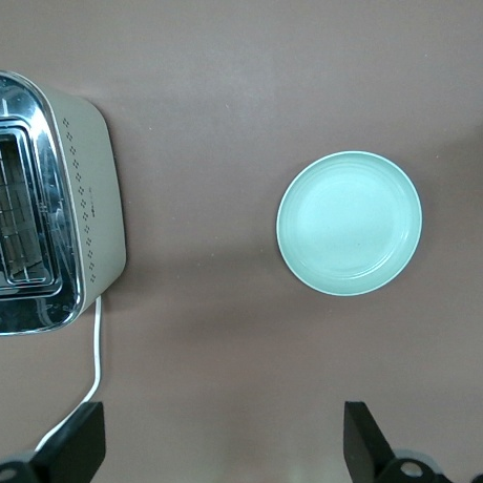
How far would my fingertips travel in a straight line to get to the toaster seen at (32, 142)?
about 31.9 cm
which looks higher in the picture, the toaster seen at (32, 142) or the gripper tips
the toaster seen at (32, 142)
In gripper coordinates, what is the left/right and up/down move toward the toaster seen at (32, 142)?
left 18.7 cm / up 14.7 cm
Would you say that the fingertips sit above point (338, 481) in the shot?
yes
